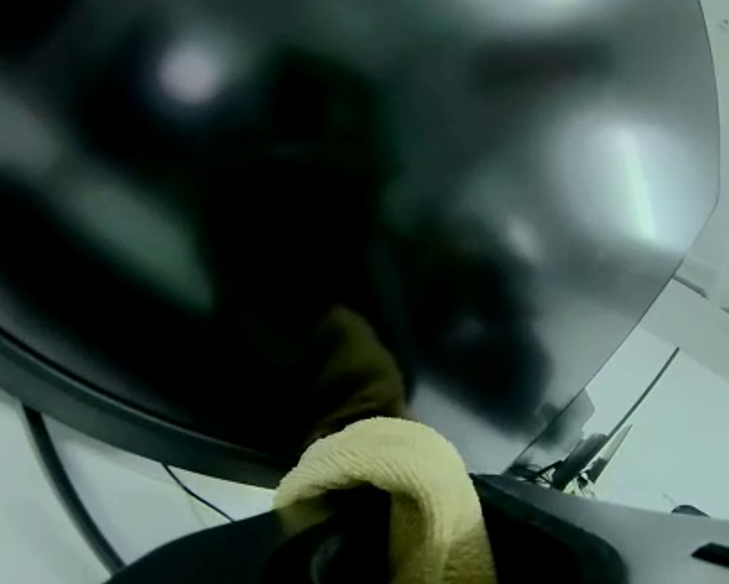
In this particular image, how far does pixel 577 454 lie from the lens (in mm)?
341

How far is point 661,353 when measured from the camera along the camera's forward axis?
1792mm

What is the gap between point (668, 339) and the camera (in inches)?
70.87

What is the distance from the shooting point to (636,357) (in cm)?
199.1

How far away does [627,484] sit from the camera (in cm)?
139.7

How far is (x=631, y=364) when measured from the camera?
199.6 centimetres
